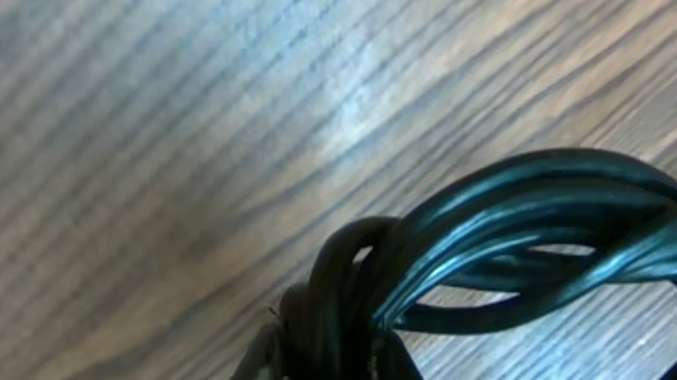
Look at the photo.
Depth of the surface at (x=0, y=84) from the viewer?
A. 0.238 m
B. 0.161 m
B
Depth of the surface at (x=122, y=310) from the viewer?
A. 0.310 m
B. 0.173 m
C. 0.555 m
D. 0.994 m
B
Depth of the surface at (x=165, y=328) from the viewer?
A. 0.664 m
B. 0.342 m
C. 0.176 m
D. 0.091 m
C
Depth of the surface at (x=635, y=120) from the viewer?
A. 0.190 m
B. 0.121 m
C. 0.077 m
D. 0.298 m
A
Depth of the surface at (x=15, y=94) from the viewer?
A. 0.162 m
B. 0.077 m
A
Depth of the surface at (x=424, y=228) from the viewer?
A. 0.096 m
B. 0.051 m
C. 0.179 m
A
